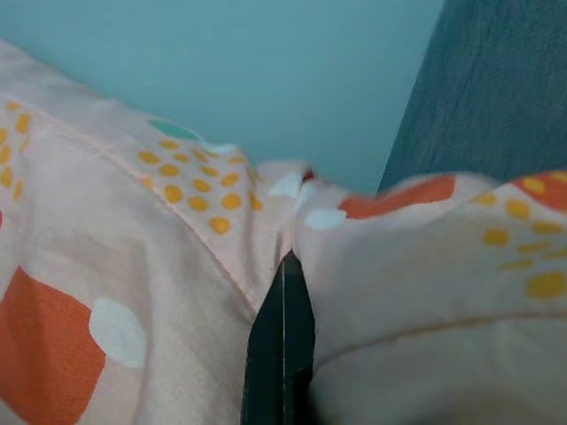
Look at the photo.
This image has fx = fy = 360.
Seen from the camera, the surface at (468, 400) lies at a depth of 3 in.
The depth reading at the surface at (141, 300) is 4 in.
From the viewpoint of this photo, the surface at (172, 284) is 4 in away.
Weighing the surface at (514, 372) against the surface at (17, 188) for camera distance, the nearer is the surface at (514, 372).
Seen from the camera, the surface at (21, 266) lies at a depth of 4 in.
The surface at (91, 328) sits 4 in from the camera.
